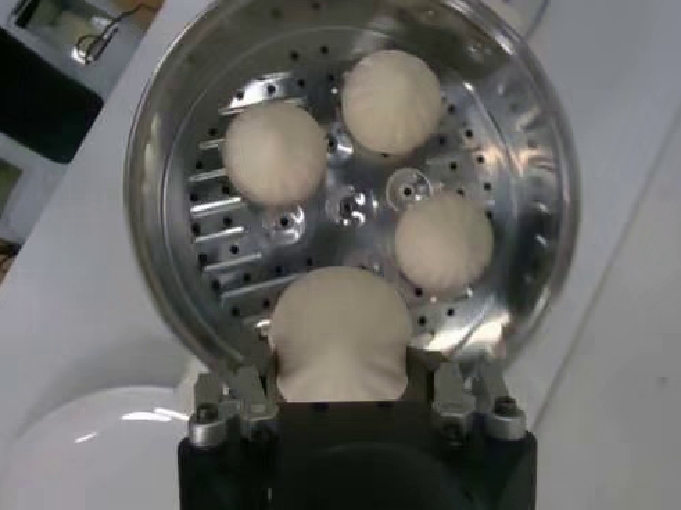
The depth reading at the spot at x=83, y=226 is 0.477 m.
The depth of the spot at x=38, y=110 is 0.857 m.
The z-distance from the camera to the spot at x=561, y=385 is 0.535 m.
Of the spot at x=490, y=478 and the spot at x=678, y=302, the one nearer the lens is the spot at x=490, y=478.
